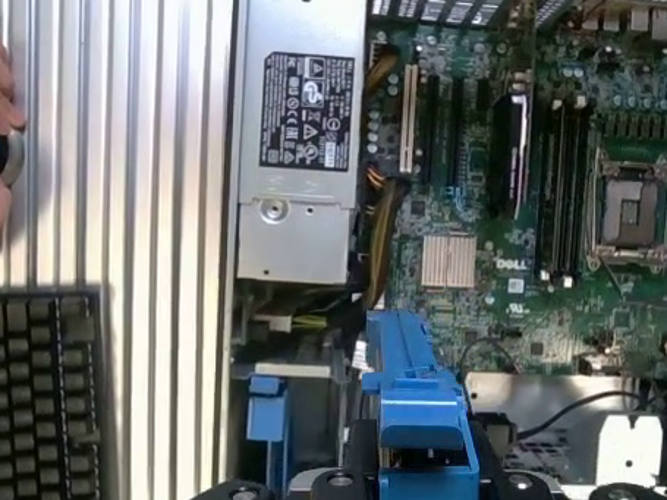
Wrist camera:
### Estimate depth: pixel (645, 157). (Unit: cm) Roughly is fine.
About 48 cm.

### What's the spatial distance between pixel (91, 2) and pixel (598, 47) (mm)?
About 426 mm.

